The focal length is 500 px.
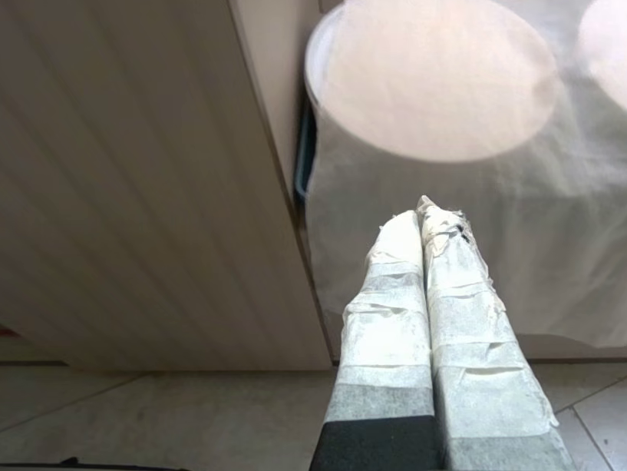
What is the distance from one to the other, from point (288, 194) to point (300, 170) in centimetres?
3.5

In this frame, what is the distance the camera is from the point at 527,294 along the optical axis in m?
0.518

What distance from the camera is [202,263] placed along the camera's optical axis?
51.0cm

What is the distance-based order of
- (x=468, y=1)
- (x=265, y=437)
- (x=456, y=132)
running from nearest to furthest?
1. (x=456, y=132)
2. (x=468, y=1)
3. (x=265, y=437)

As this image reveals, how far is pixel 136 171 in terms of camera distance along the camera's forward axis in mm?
396

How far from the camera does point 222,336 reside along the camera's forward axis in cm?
66.9

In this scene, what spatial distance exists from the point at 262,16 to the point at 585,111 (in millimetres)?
295

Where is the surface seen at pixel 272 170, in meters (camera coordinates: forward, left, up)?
(0.384, 0.030, 0.048)

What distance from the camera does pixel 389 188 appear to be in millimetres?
422

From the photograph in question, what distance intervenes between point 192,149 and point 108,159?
6.6cm

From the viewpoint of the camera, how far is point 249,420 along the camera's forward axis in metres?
0.779

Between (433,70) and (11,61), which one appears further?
(433,70)

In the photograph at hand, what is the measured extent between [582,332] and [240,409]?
0.524 m

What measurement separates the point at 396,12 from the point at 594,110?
0.222 metres

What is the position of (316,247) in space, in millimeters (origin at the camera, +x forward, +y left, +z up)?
(484, -3, -12)

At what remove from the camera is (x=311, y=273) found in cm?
53.0

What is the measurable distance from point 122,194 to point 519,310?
0.427 metres

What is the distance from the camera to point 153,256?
0.505m

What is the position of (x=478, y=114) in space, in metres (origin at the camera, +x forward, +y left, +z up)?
(0.422, -0.145, 0.107)

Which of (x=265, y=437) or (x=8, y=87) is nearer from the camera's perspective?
(x=8, y=87)

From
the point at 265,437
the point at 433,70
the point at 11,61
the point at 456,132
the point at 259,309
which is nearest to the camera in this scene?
the point at 11,61

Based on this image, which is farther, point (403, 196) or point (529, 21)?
point (529, 21)

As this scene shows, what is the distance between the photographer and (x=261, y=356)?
0.724 metres
